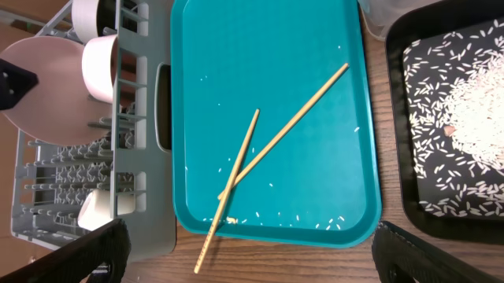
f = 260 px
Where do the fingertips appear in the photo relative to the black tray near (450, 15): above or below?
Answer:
below
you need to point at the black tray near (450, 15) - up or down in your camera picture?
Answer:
up
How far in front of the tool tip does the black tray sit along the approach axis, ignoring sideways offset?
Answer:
roughly 165 mm
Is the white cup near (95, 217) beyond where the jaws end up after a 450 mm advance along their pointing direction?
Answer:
no
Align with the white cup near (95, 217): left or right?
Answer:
left
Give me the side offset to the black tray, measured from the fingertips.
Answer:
166 mm to the right
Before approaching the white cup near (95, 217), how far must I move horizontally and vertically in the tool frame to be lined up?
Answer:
221 mm to the left; 178 mm down
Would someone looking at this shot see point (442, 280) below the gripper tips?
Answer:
yes
